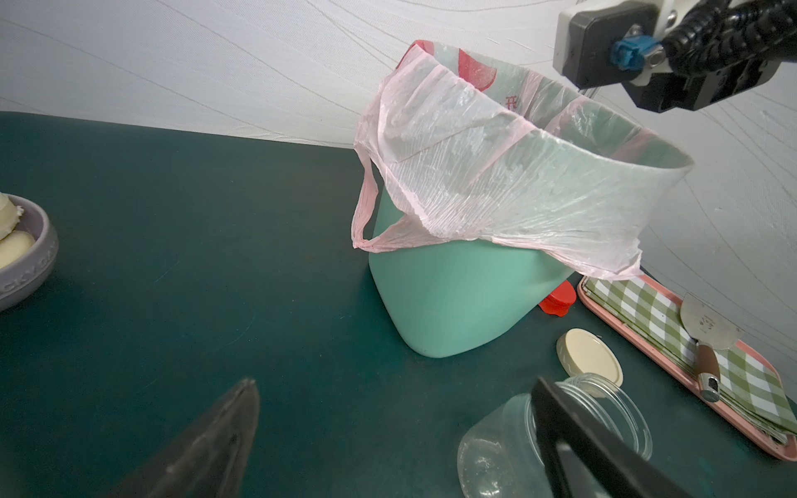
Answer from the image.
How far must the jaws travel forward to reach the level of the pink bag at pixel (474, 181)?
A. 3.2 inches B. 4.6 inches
B. 4.6 inches
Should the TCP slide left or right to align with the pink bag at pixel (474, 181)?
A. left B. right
B. right
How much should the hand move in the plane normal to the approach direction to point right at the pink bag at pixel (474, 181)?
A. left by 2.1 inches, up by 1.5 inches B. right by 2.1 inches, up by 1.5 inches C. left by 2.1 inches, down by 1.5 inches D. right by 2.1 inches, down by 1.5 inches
B. right by 2.1 inches, up by 1.5 inches
